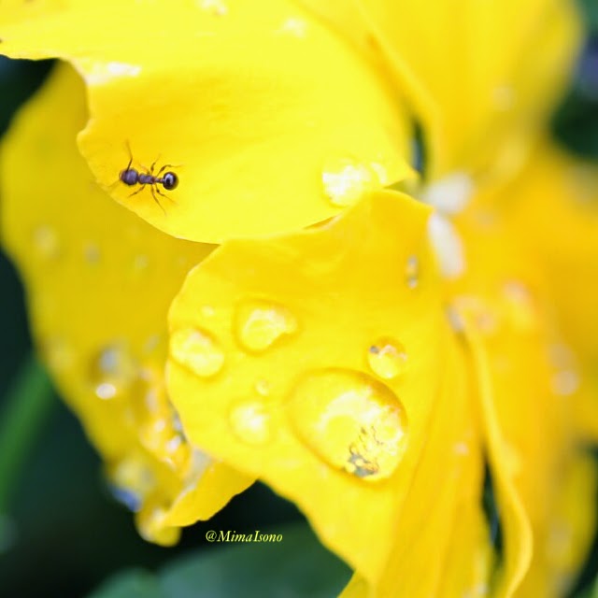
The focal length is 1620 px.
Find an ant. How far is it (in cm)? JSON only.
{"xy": [149, 179], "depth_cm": 7.8}
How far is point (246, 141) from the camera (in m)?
0.082
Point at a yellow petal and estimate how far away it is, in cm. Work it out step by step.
Pixel: (334, 380)
Opposite edges: (269, 240), (423, 593)
Size in pixels = sqrt((423 - 269)^2 + (593 - 240)^2) = 385 px
True size: about 1.9 cm
Depth = focal length * true size / size in pixels = 1620 * 1.9 / 385 = 8.0 cm
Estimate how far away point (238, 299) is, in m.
0.078
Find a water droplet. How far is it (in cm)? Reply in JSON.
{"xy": [350, 421], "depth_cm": 7.8}
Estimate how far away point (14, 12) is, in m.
0.083
